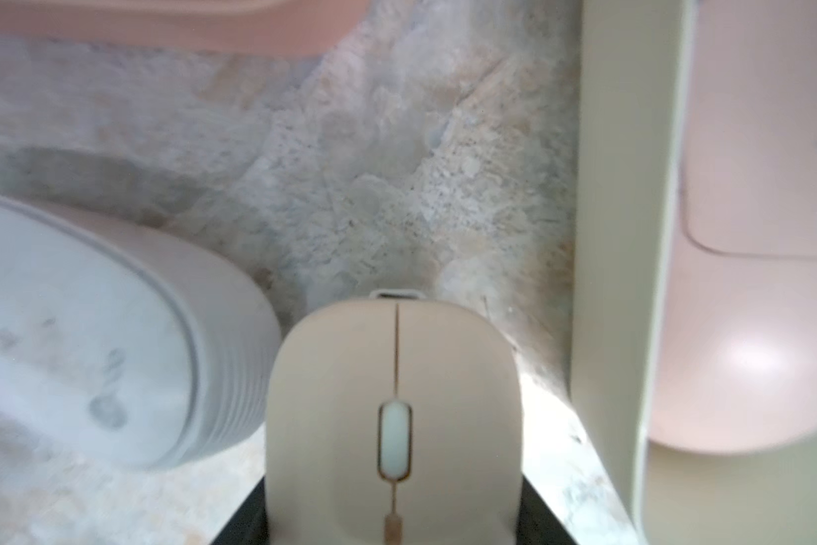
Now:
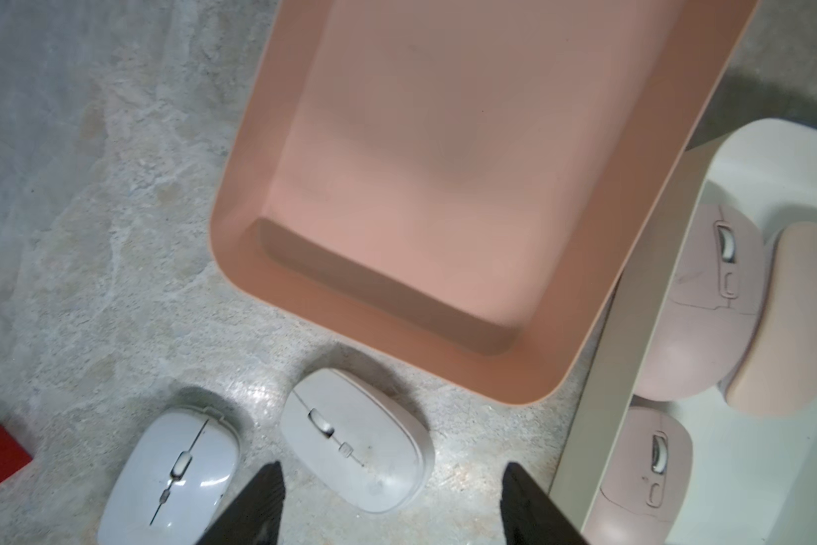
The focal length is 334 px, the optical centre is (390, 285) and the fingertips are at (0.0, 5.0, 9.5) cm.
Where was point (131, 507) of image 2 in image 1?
out of view
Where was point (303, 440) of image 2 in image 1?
out of view
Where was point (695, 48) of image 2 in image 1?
out of view
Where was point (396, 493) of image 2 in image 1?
[158, 417]
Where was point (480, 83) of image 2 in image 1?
out of view
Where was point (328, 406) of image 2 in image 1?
out of view
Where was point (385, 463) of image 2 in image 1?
[98, 349]
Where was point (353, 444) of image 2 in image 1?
[16, 328]
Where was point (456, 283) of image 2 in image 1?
out of view
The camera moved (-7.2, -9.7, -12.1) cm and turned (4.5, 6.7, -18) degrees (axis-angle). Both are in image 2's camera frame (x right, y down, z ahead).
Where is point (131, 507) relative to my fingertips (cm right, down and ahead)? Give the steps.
Match in image 1: out of view, so can't triangulate
Depth by eye ≈ 18.9 cm
Right of the camera ≈ -14.7 cm
Down from the camera ≈ 11.8 cm
From the fingertips = (right, down, depth) - fingertips = (-14.7, 11.8, 18.9) - (0.0, 5.0, 9.5) = (-14.7, 6.8, 9.4) cm
Between the fingers? no
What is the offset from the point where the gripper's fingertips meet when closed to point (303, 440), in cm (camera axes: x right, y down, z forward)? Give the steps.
Match in image 1: out of view, so can't triangulate
Depth by eye ≈ 19.3 cm
Right of the camera ≈ -5.0 cm
Down from the camera ≈ 8.4 cm
From the fingertips = (right, down, depth) - fingertips = (-5.0, 8.4, 19.3) - (0.0, 5.0, 9.5) = (-5.0, 3.4, 9.8) cm
Between the fingers? no
